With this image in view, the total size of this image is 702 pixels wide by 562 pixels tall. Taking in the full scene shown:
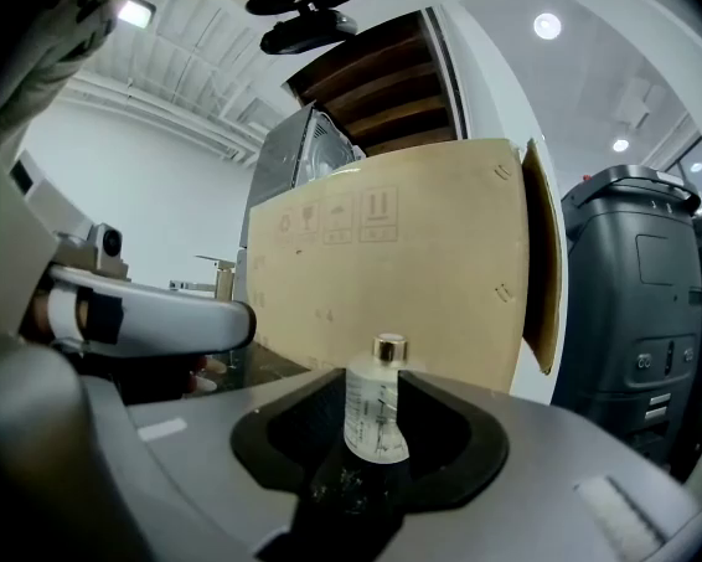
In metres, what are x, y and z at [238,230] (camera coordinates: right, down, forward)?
(-1.540, -0.687, 2.352)

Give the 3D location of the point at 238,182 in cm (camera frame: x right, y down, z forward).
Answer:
(-156.9, -133.8, 224.9)

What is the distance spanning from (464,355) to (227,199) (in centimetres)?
290.2

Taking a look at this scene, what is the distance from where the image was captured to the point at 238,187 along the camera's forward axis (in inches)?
89.13

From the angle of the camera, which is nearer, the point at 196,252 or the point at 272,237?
the point at 272,237

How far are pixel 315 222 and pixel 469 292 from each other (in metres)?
0.222

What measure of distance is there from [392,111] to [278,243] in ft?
5.506

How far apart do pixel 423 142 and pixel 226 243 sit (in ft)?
8.221

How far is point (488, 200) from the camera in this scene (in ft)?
0.495

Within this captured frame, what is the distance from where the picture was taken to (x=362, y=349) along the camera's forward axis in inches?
9.20

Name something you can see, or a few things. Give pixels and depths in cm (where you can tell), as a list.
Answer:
- large cardboard box (390, 264): 20.8 cm
- bottle (375, 402)
- grey machine (640, 302)

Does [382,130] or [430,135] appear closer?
[430,135]

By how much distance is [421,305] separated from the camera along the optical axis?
0.628ft

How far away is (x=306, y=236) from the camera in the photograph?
0.920 ft

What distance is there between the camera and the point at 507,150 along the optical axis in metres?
0.133

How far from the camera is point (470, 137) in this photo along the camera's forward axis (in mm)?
1294

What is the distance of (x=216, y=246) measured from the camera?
2.121 m

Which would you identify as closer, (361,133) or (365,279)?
(365,279)
